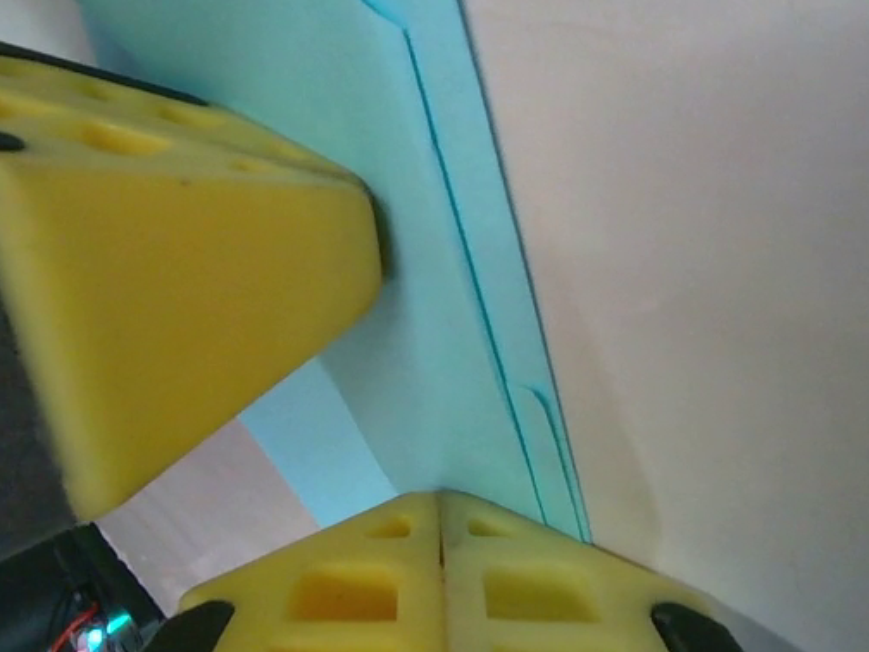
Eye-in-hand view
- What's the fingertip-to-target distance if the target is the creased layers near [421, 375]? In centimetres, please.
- Estimated at 2.3 centimetres.
